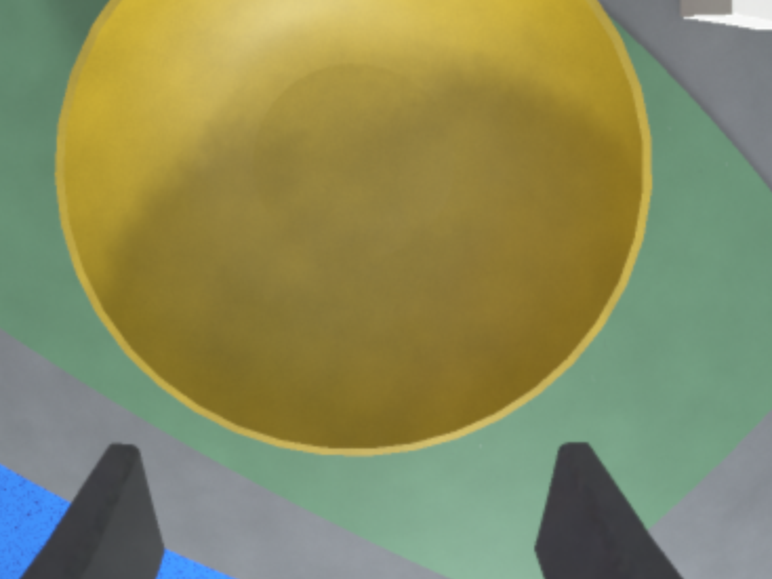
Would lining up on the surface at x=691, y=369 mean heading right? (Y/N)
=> Y
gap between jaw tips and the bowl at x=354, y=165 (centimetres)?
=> Close to 14.7 cm.
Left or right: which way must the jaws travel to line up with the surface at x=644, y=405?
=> It's right for the surface at x=644, y=405.
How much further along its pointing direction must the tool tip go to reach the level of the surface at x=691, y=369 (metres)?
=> About 0.145 m along the axis.
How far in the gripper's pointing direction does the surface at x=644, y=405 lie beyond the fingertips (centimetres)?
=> 14.6 cm forward.
